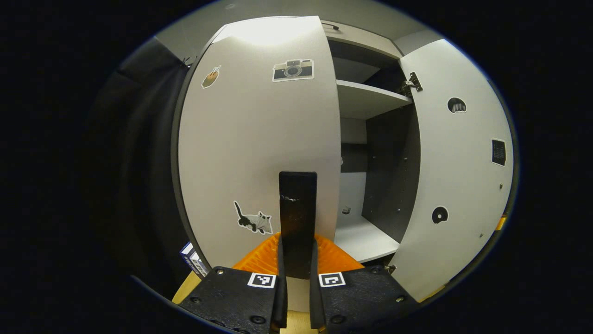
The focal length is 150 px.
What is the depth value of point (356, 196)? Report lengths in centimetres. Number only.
55.1

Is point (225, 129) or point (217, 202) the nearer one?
point (225, 129)

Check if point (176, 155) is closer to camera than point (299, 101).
no

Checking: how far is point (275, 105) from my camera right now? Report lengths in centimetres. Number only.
14.3

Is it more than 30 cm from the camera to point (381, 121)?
yes

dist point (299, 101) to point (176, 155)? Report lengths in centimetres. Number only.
21.2

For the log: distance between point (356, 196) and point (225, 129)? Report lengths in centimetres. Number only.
53.9

